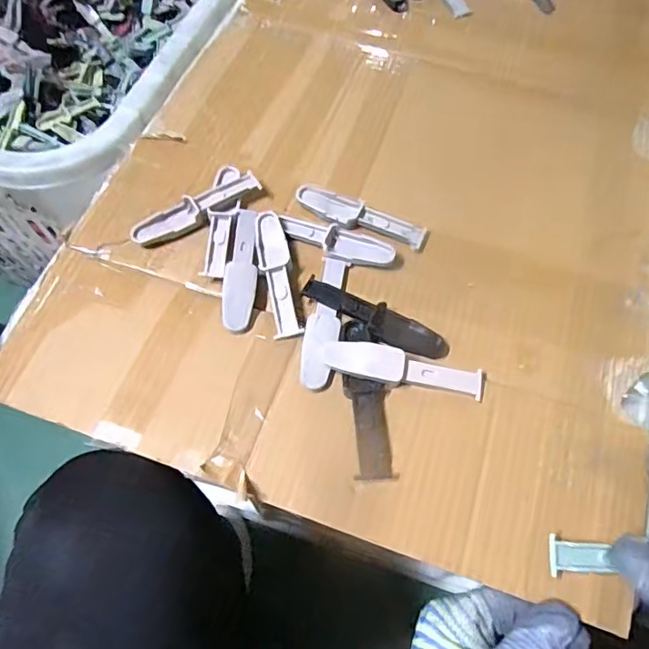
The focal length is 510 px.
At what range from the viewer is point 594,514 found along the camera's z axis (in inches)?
11.75

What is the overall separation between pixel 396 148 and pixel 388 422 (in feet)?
0.834

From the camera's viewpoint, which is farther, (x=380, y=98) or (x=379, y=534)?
(x=380, y=98)

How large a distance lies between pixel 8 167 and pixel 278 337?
0.297 meters

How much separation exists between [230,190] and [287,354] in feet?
0.481

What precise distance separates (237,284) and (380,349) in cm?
11.0

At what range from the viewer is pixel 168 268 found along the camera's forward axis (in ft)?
1.248

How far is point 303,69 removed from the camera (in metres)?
0.489

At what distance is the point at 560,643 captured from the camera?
0.267m

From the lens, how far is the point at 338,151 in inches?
17.39

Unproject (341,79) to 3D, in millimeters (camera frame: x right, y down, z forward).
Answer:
(16, -232, 485)

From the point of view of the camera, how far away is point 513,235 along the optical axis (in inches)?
15.90

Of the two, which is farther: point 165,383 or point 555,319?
point 555,319

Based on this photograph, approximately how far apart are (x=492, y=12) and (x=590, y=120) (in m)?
0.174

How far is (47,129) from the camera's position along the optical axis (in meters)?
0.783

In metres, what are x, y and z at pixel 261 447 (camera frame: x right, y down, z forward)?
(-0.039, 0.075, 0.315)

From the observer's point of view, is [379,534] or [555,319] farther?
[555,319]

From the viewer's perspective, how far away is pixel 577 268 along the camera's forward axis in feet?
1.260

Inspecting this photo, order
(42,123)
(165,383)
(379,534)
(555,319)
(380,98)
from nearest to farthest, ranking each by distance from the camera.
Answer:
(379,534), (165,383), (555,319), (380,98), (42,123)

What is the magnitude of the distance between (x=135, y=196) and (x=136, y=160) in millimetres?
37

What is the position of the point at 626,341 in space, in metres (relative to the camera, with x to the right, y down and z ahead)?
(0.209, 0.012, 0.353)

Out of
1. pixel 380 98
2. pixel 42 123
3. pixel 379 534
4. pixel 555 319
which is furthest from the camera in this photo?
pixel 42 123

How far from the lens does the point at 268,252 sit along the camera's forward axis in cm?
37.6
